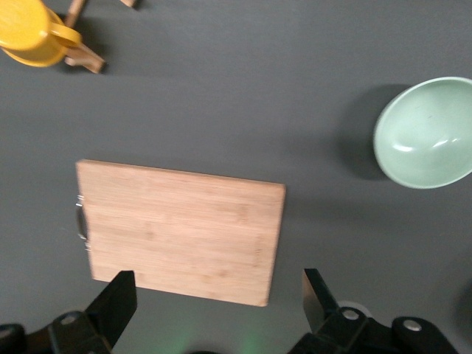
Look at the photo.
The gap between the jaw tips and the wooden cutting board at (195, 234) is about 31.8 cm.
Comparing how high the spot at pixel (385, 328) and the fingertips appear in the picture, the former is lower.
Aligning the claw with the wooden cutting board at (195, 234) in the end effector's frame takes 6.1 cm left and 5.5 cm down.
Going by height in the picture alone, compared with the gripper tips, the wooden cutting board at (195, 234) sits higher.
